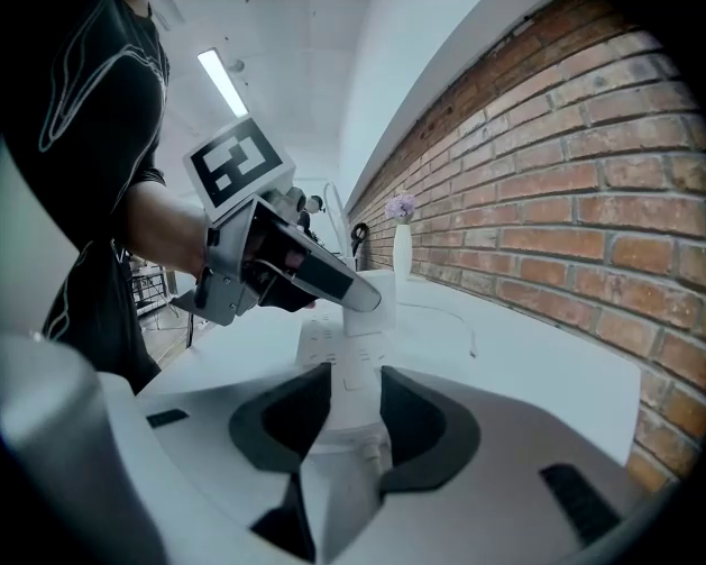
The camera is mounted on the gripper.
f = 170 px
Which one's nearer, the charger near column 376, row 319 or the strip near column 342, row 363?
strip
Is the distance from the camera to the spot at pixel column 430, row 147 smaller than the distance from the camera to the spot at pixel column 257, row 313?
No
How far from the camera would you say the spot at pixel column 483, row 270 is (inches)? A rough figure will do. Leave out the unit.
15
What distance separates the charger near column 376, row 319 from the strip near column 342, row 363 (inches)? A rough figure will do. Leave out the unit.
2
